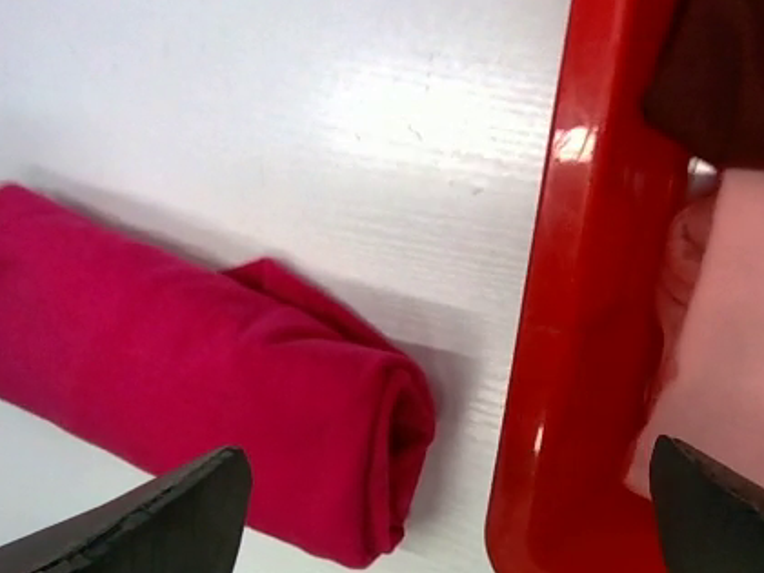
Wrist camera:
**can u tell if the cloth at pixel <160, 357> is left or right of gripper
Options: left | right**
left

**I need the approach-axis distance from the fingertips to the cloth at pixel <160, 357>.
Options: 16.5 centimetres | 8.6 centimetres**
8.6 centimetres

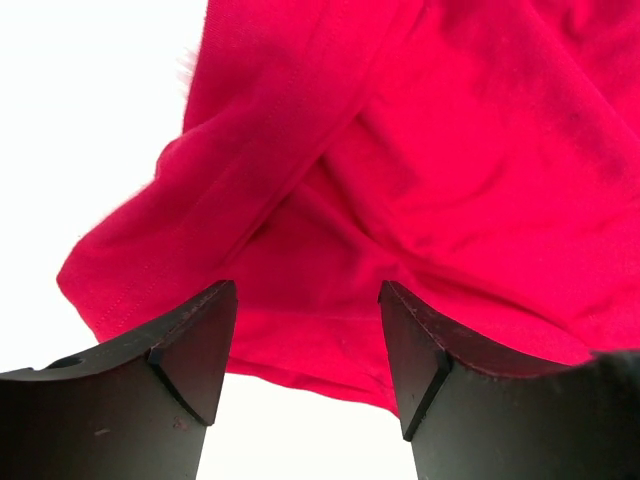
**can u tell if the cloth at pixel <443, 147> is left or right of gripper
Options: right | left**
right

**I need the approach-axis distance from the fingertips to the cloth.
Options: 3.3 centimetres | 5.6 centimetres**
5.6 centimetres

